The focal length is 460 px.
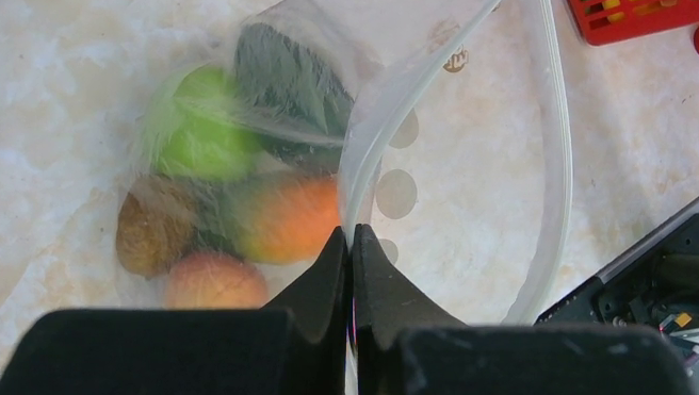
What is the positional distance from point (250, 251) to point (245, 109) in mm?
85

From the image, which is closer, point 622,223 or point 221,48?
point 221,48

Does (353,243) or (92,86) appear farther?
(92,86)

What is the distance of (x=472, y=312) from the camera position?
0.420 m

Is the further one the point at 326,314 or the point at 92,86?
the point at 92,86

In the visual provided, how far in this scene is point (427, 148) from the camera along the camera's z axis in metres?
0.405

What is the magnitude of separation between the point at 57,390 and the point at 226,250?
258 mm

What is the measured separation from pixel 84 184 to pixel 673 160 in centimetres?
59.3

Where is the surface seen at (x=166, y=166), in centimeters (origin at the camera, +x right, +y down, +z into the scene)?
(-11.1, -1.9, 28.0)

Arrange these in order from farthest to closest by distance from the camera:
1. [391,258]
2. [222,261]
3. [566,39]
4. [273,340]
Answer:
[566,39] > [391,258] > [222,261] > [273,340]

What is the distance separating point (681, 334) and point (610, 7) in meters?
0.364

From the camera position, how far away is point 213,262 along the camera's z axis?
0.914 ft

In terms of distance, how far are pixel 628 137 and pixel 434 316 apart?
51.0cm

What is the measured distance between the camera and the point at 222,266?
10.93 inches

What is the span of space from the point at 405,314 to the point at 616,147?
1.634ft

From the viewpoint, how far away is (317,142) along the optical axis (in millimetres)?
257

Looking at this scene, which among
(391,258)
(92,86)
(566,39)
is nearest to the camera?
(92,86)

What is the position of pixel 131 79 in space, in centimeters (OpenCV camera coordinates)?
(-15.3, -8.3, 32.0)

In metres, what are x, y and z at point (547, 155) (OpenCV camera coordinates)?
(0.195, -0.041, 0.450)

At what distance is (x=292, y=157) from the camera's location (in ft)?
0.869

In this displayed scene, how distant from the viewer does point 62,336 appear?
34 mm

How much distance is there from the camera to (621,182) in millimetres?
490

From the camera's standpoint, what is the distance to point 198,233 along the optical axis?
0.288 m
